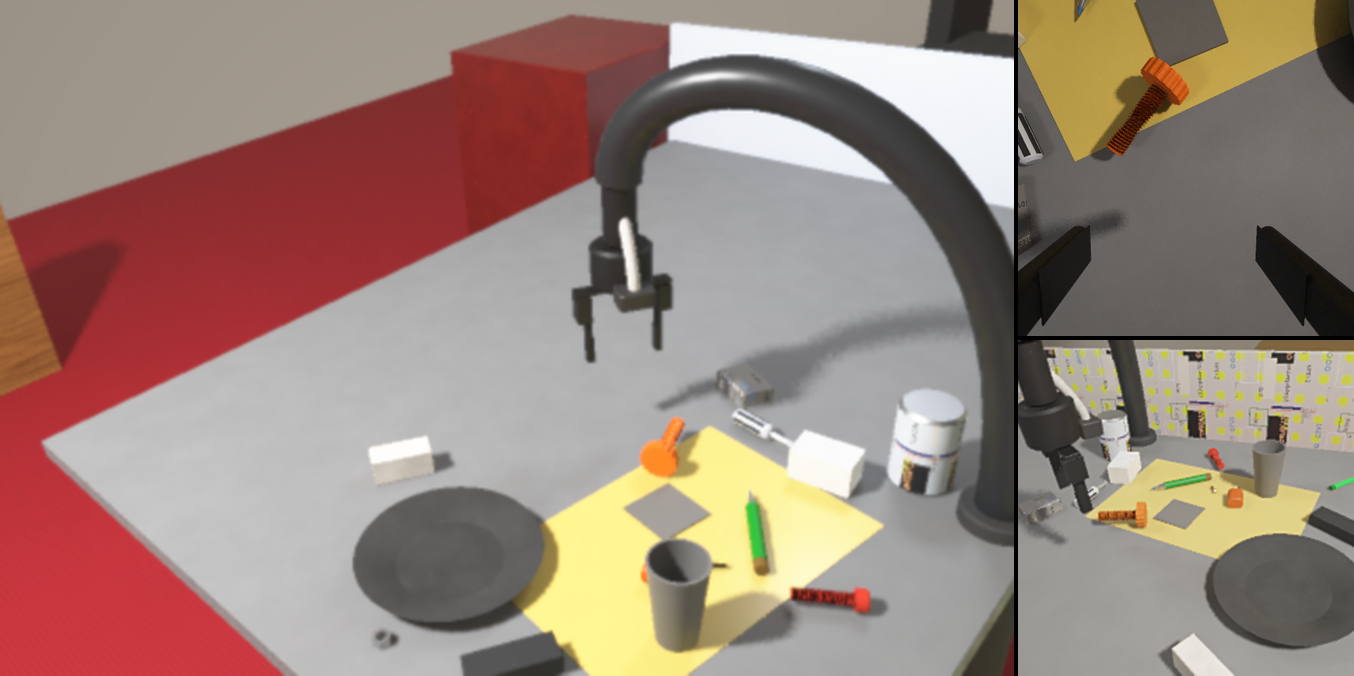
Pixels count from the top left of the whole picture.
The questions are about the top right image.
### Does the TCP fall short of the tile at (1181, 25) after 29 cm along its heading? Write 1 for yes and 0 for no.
0

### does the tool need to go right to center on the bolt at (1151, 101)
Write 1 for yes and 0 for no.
0

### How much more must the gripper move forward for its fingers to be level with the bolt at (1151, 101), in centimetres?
8.9 cm

